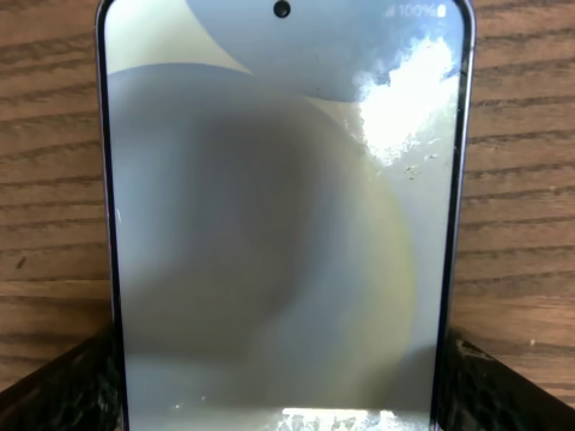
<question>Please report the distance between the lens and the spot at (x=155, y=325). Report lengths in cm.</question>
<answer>~8.6 centimetres.</answer>
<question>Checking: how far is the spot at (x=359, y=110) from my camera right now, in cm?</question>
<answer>~7.5 centimetres.</answer>
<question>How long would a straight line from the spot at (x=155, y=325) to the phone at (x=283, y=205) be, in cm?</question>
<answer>~3.9 centimetres.</answer>
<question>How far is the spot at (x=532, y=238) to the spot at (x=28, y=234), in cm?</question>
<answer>~12.3 centimetres.</answer>
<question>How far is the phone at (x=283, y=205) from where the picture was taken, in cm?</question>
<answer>~8.1 centimetres.</answer>
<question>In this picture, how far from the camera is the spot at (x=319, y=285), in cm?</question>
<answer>~8.3 centimetres.</answer>
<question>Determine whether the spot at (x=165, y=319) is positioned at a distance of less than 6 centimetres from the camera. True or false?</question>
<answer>False.</answer>
